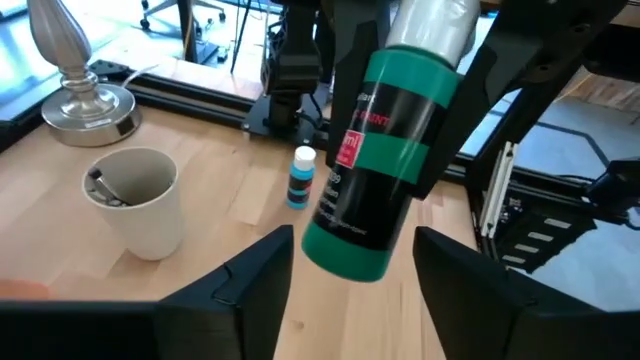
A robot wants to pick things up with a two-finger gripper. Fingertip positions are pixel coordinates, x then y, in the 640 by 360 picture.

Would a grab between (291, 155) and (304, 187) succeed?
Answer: Yes

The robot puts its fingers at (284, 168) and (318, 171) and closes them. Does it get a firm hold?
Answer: Yes

